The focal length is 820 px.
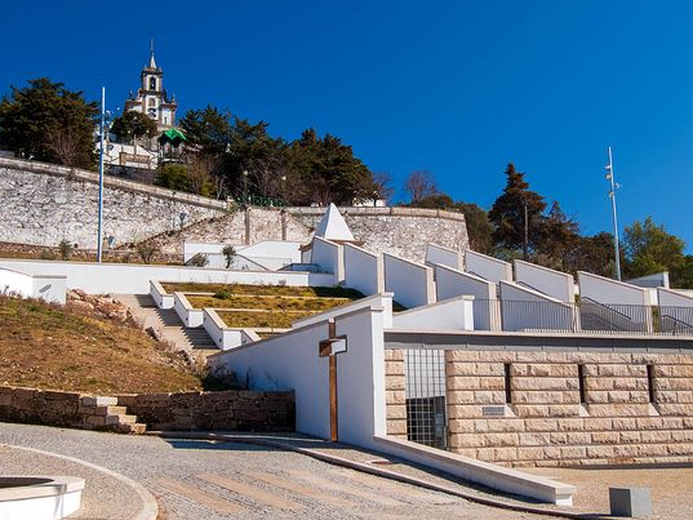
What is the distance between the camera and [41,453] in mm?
12567

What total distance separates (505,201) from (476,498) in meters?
62.4

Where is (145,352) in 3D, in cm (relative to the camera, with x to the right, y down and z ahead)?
(-577, 266, 2346)

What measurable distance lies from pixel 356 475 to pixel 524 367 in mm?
7160

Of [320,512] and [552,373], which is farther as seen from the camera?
[552,373]

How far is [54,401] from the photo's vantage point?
1680 centimetres

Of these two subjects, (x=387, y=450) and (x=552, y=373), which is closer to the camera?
(x=387, y=450)

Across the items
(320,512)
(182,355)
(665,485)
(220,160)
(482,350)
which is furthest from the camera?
(220,160)

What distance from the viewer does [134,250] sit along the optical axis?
52.3 meters

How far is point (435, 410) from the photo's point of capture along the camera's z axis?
1762cm

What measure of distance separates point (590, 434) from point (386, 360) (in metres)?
5.87

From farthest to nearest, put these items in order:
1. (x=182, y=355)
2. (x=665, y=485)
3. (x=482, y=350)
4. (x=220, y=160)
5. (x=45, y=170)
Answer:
1. (x=220, y=160)
2. (x=45, y=170)
3. (x=182, y=355)
4. (x=482, y=350)
5. (x=665, y=485)

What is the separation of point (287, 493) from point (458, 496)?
254cm

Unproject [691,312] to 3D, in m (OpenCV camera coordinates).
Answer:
(10.14, 1.56, 24.40)

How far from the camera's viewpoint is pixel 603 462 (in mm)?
19215

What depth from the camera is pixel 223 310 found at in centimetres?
3126

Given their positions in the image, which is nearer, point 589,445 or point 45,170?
point 589,445

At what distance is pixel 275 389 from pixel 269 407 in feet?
4.51

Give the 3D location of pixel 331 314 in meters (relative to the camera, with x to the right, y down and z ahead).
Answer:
(-0.45, 1.57, 23.83)

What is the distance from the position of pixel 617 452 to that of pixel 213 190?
4887cm

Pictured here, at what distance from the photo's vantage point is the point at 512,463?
59.5ft

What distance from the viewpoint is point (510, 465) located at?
18.1 meters

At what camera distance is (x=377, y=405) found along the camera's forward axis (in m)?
15.8
